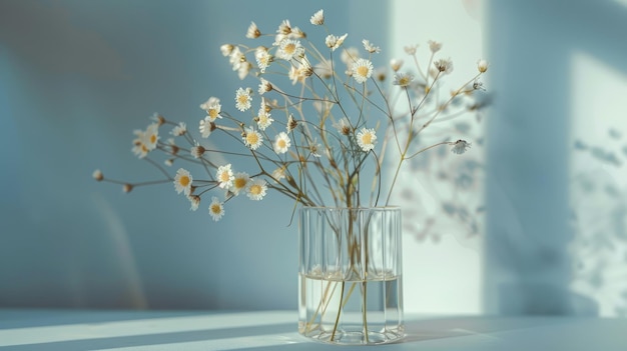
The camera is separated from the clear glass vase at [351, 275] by 88.2 centimeters.
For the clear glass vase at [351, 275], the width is 8.9 centimeters.
